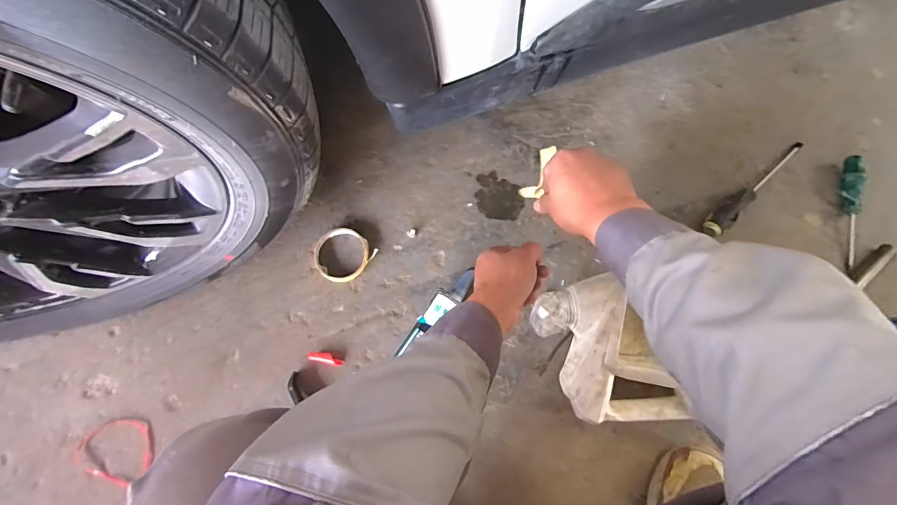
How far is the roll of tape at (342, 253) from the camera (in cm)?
65.3
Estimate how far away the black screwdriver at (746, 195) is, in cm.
70.3
